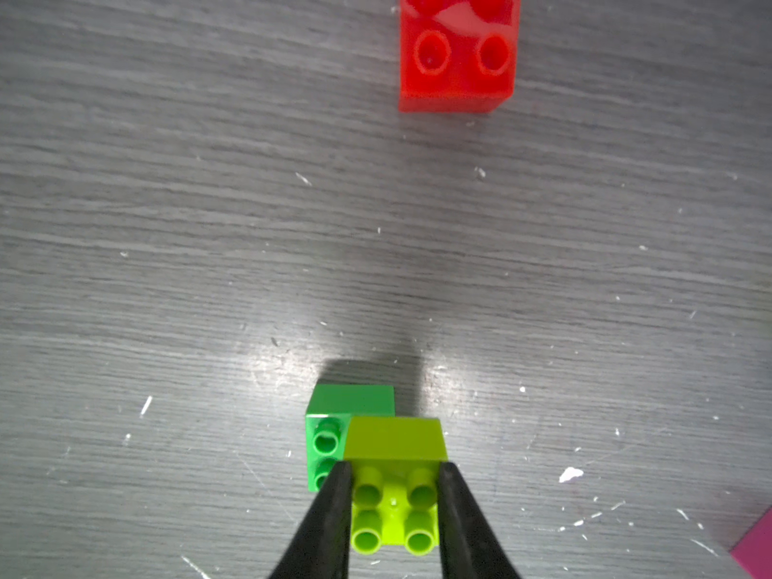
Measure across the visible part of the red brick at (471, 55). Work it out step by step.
True span ≈ 3.1 cm
Edge pixels: (400, 55), (516, 56)
Apparent span = √((516 - 400)² + (56 - 55)²) = 116 px
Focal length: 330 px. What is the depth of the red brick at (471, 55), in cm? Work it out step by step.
Depth = focal length · true span / apparent span = 330 · 3.1 / 116 = 8.8 cm
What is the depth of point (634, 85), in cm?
10.9
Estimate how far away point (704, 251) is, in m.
0.124
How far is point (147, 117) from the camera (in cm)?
10.5
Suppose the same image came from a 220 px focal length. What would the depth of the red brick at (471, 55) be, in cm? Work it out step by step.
Depth = focal length · true span / apparent span = 220 · 3.1 / 116 = 5.9 cm
